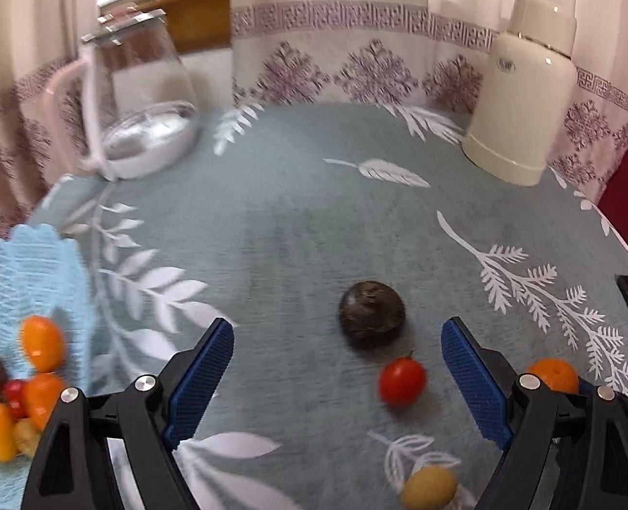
Operator: camera to the spot at <581, 161> distance pls
(in cm)
Robot: approx. 52.9 centimetres
Operator: If you measured from the camera, would the spot at <236, 80> or the spot at <330, 141> be closer?
Robot: the spot at <330, 141>
Operator: the spot at <350, 49> further than 30 centimetres from cam
Robot: yes
